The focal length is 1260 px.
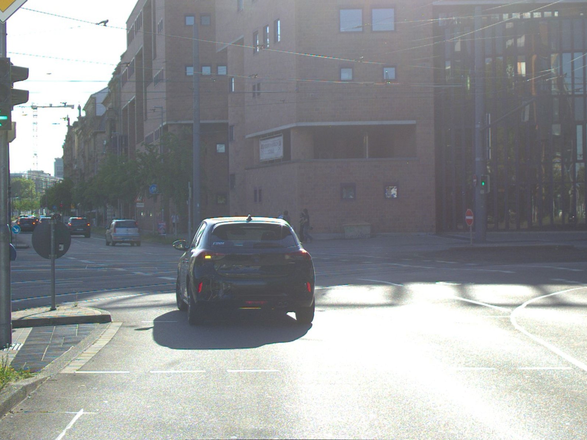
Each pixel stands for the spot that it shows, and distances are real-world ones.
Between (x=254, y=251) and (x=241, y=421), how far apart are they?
24.1ft

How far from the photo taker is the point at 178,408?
31.1 ft

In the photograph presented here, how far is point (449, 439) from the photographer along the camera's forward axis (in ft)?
27.4

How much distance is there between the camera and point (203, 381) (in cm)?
1086

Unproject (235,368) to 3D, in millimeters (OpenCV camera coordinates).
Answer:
(-550, 1393, 11881)

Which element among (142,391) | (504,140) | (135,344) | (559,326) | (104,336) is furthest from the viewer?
(504,140)

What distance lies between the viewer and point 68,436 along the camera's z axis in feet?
27.0

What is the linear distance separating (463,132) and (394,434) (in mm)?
62689

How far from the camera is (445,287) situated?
79.7 feet

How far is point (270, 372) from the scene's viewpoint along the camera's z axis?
11.6m

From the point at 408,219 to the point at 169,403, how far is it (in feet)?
201

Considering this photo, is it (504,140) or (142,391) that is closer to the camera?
(142,391)

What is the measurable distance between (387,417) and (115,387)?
2.60m

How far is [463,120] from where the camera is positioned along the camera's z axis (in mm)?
70473

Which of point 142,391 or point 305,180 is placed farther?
point 305,180

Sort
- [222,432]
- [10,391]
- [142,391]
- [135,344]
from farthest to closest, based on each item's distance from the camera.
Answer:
[135,344] > [142,391] > [10,391] > [222,432]

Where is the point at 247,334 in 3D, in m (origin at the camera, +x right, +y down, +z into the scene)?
(-0.56, 1.39, 15.36)

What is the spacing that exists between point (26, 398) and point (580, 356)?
6.19 metres

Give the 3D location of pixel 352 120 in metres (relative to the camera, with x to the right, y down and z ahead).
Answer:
(3.32, -5.53, 70.57)

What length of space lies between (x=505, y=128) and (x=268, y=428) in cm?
6192

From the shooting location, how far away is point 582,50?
6775cm

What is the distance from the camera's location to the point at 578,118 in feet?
223

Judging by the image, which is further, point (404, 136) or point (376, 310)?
point (404, 136)
